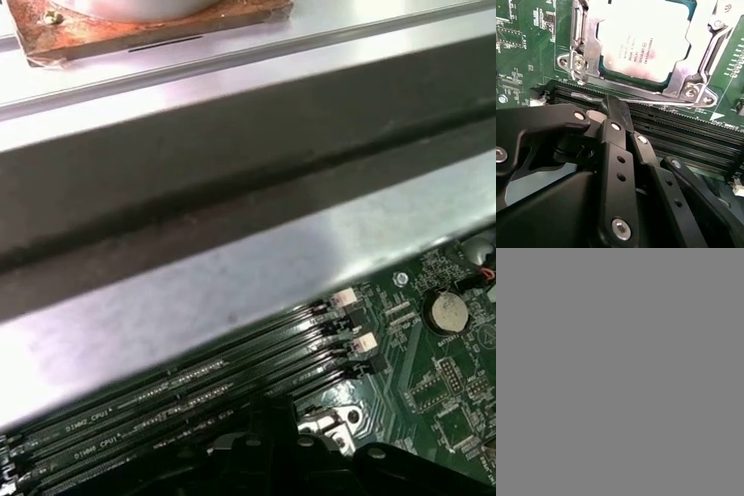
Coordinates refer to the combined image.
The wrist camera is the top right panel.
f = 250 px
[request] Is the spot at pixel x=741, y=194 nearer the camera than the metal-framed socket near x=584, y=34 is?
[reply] nope
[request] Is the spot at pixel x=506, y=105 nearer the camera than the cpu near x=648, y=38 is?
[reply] nope
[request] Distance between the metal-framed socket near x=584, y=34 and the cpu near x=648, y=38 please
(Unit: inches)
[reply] 1.5 inches
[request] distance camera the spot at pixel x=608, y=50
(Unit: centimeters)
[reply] 14.1 centimeters
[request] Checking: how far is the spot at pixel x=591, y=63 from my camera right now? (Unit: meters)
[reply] 0.149 meters
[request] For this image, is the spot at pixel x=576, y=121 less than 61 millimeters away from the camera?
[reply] nope
